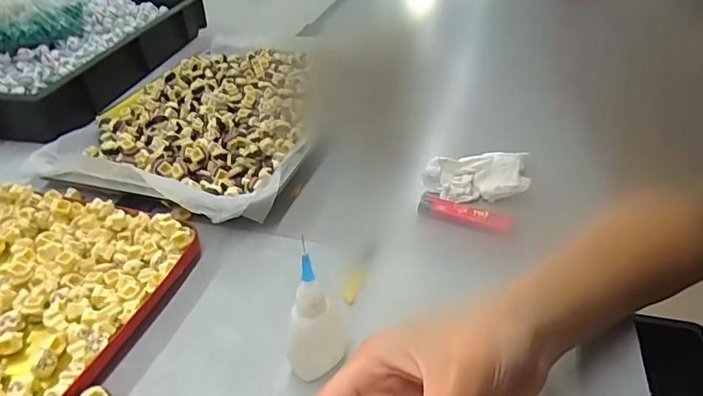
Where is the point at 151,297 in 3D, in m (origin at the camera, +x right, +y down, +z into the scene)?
(-0.138, 0.069, 0.337)

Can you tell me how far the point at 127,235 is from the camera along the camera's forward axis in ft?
1.282

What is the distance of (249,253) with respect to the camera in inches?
15.24

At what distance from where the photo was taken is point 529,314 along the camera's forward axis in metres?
0.235

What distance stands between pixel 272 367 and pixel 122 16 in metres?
0.614

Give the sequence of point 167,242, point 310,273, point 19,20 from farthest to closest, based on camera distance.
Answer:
1. point 19,20
2. point 167,242
3. point 310,273

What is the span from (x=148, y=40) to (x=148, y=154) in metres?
0.277

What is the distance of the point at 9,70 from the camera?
1.890 ft

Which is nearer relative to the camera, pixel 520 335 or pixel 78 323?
pixel 520 335

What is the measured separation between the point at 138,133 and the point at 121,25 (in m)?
0.246

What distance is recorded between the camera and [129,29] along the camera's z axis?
664 millimetres

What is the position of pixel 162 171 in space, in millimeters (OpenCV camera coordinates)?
(-171, -24, 439)

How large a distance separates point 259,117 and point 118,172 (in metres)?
0.150

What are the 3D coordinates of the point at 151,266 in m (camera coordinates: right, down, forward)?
(-0.149, 0.051, 0.361)

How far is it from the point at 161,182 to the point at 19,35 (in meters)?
0.355

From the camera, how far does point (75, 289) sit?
13.40 inches

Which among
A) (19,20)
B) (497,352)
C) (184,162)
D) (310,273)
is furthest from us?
(19,20)

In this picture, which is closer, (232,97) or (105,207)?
(105,207)

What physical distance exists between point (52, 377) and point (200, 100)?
13.50 inches

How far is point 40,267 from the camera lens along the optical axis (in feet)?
1.198

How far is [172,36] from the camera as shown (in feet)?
2.371

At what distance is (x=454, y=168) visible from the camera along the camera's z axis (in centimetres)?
44.0

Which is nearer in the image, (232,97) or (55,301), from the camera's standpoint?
(55,301)
